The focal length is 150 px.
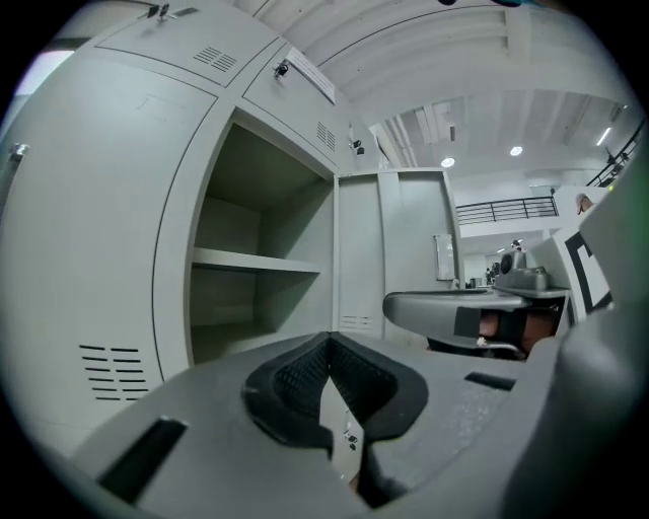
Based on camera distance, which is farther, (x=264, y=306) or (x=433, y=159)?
(x=433, y=159)

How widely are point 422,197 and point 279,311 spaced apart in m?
0.484

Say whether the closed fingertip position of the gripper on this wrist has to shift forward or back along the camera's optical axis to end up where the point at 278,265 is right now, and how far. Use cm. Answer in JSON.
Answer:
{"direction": "forward", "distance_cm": 15.6}

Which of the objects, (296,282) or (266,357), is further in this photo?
(296,282)

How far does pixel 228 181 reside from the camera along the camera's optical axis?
377mm

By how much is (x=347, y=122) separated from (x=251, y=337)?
0.753 metres

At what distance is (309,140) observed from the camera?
0.273m

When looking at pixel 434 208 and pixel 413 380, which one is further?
pixel 434 208

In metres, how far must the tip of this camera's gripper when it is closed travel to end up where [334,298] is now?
0.191

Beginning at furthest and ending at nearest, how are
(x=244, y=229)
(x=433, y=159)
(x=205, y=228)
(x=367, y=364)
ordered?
(x=433, y=159), (x=244, y=229), (x=205, y=228), (x=367, y=364)

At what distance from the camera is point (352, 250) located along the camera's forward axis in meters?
0.318

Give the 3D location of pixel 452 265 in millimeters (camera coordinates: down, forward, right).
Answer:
(13, 249, 248)

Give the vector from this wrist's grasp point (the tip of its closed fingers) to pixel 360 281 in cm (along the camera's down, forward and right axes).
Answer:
(-0.7, 19.4, 6.3)

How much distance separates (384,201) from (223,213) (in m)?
0.534

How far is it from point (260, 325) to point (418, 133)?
573.3 centimetres

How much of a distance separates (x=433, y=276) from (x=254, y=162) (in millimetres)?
458

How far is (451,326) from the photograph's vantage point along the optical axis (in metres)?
0.072

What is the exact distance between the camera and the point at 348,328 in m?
0.301

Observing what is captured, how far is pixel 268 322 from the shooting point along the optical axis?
483 millimetres

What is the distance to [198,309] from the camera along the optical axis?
1.321 feet

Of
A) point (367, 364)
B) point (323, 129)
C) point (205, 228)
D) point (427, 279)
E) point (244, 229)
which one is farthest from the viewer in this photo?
point (244, 229)

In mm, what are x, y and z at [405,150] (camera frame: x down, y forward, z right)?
(-3430, 3944, 2519)

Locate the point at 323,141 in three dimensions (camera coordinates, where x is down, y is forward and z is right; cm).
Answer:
(-27.8, 31.2, -0.4)

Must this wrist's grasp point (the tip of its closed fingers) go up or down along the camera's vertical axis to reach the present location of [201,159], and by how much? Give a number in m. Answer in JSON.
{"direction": "up", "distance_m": 0.166}

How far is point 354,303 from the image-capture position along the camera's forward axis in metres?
0.304

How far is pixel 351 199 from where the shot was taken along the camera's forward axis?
0.331 meters

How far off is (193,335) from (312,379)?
46.0 centimetres
